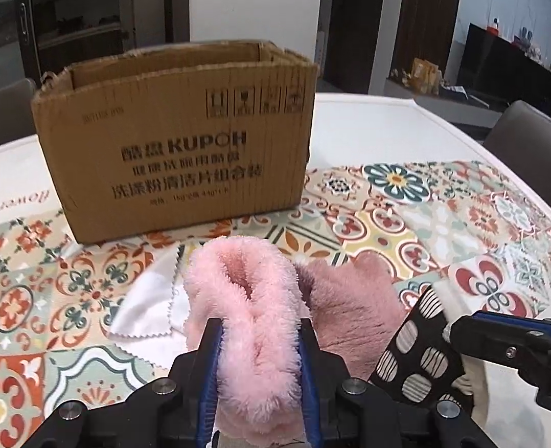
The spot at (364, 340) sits 19.8 centimetres from the camera.
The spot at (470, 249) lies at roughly 31.0 centimetres from the camera.
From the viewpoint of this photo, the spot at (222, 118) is 23.8 centimetres away.
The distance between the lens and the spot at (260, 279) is 11.8 centimetres.
